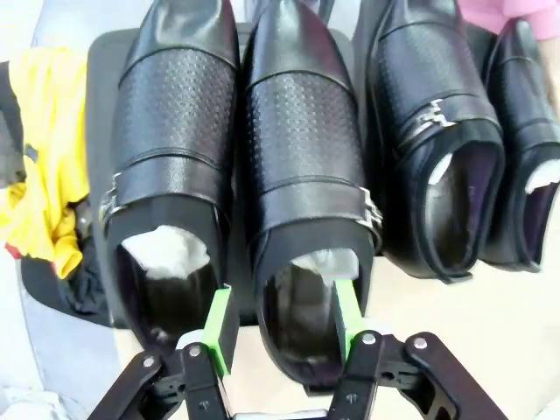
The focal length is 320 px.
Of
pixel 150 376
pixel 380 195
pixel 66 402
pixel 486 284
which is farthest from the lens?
pixel 66 402

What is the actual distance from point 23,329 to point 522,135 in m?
1.85

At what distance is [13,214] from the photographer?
592 millimetres

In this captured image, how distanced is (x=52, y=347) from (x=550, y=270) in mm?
1810

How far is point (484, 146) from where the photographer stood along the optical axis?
19.8cm

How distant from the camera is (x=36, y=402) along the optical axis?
41.85 inches

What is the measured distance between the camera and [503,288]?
0.40 m

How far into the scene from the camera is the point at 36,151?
0.47 meters

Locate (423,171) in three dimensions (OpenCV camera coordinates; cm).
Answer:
(9.9, -3.1, 20.4)

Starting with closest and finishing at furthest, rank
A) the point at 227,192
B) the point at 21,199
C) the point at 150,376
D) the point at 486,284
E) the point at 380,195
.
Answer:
the point at 150,376 < the point at 227,192 < the point at 380,195 < the point at 486,284 < the point at 21,199

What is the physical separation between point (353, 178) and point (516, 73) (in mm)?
233

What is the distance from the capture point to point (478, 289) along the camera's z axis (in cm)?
38.8

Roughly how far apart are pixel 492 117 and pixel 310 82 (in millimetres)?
134

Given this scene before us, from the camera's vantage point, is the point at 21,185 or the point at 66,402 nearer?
the point at 21,185

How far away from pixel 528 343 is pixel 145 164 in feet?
2.06

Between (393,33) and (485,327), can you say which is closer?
(393,33)

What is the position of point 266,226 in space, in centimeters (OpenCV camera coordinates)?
(-0.7, 0.6, 16.1)

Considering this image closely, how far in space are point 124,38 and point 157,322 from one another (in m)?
0.22

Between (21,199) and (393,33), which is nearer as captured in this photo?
(393,33)

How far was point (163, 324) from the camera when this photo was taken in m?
0.22

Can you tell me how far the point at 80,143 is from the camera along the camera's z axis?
49.7cm

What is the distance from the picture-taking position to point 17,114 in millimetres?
440

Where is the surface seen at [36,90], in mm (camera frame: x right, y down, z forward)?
(-441, -225, 419)
